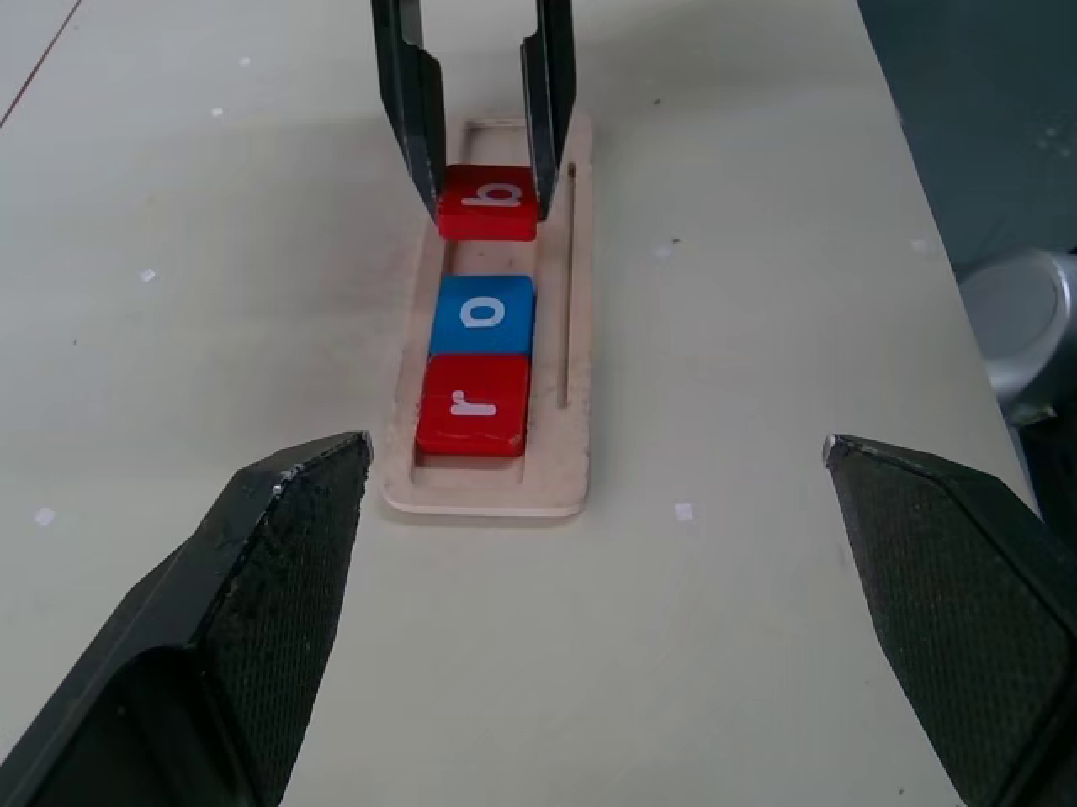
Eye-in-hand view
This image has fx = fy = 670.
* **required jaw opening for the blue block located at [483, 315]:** 3.0 centimetres
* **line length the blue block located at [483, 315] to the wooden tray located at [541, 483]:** 5.7 centimetres
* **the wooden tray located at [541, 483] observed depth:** 18.2 centimetres
